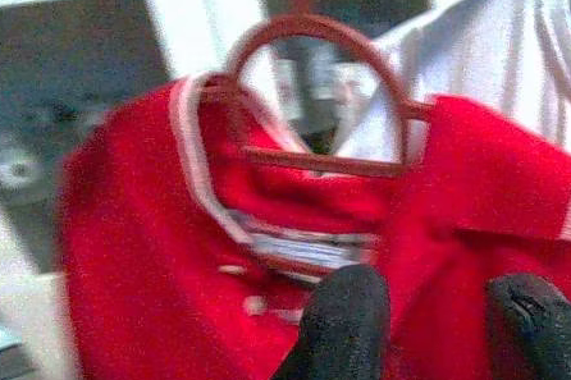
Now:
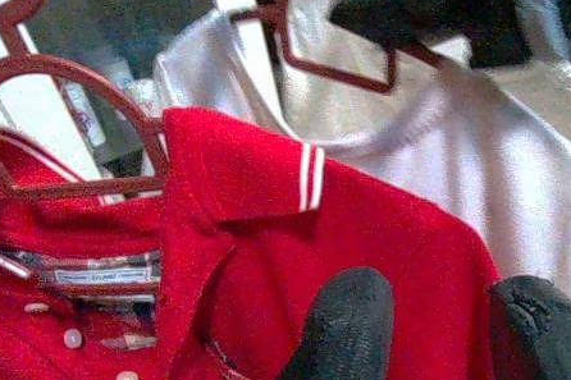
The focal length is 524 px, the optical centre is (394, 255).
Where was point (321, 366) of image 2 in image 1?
on the gripper
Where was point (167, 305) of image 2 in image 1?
hidden
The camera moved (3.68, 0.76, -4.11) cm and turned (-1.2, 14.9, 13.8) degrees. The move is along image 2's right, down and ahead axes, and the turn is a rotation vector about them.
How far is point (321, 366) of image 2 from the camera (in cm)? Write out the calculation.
Match in image 1: it moves with the camera, so can't triangulate
Depth by eye ≈ 6.9 cm
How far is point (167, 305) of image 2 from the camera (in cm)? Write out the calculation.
Match in image 1: hidden, so can't triangulate
Depth by eye ≈ 24.1 cm
